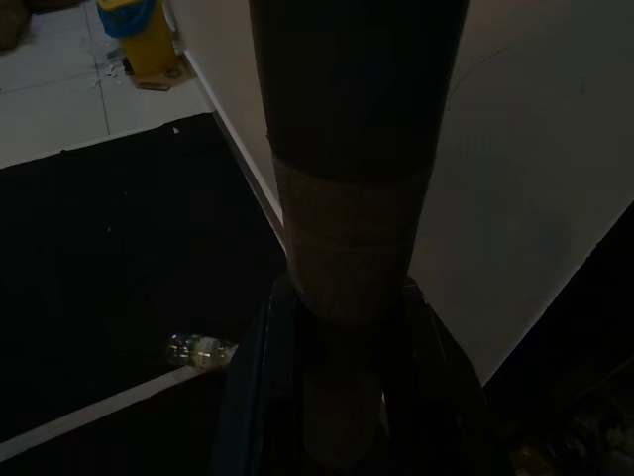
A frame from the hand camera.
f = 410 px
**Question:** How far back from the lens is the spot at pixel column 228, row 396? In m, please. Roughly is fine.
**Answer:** 0.06

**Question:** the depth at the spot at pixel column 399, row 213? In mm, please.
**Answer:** 61

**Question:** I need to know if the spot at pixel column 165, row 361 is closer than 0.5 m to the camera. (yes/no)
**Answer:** No

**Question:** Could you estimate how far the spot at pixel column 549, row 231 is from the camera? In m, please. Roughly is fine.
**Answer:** 0.20

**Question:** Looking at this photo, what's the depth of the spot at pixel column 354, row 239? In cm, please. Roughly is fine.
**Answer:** 6

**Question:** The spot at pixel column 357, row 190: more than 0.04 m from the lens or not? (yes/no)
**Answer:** Yes

